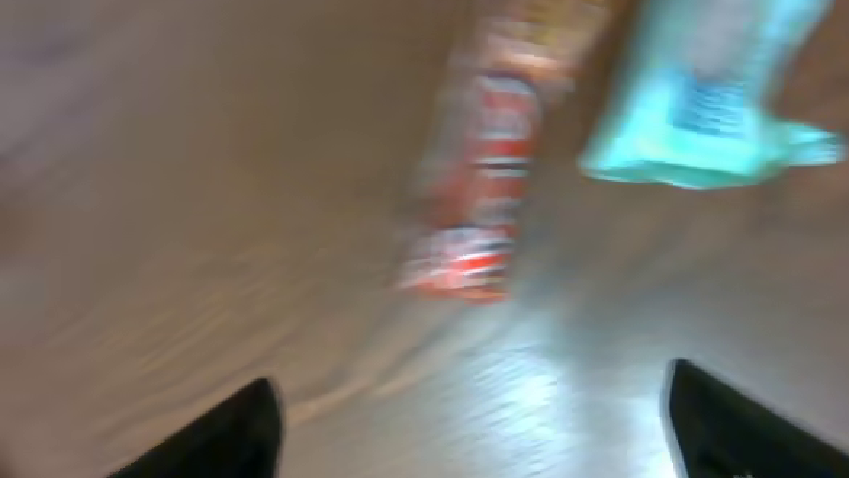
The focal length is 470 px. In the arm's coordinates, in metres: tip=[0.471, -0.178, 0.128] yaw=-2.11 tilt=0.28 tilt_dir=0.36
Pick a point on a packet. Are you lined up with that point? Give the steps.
Packet: at (691, 134)
Where the gripper would land: (525, 238)
Error right in the picture ≈ 0.061 m
Error up in the picture ≈ 0.050 m
Picture right, in the arm's axes = (cos(yaw), sin(yaw)) = (cos(-2.11), sin(-2.11)) = (-0.513, -0.858)
Picture up, in the arm's axes = (-sin(yaw), cos(yaw)) = (0.858, -0.513)
Move = error right × picture right + error up × picture up = 0.061 × (-0.513, -0.858) + 0.050 × (0.858, -0.513) = (0.012, -0.078) m
Goal = tip + move = (0.471, -0.178) + (0.012, -0.078) = (0.483, -0.256) m
Distance to move = √(0.012² + (-0.078)²) = 0.079 m
Lined up (within 0.02 m)? 0.079 ≥ 0.02, so no
